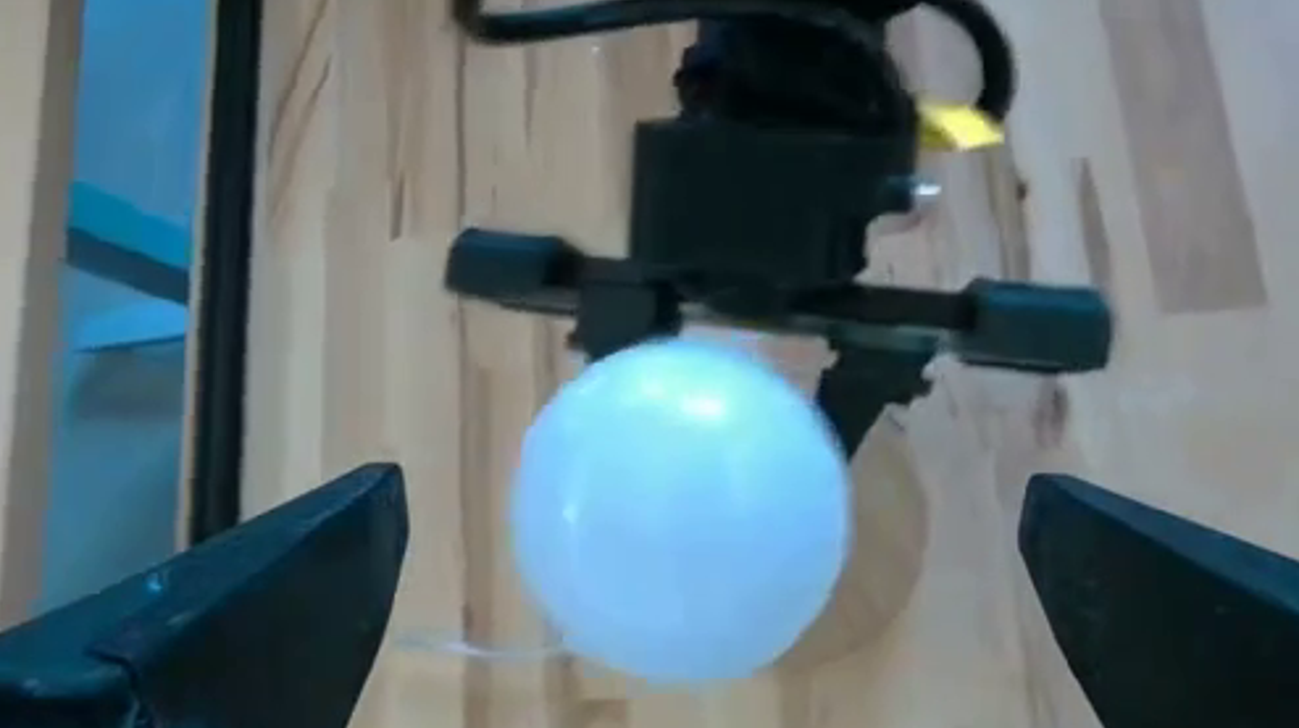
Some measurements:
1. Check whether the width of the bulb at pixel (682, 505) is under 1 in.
No
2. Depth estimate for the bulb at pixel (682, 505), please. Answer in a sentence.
The range from the camera to the bulb at pixel (682, 505) is 0.141 m.
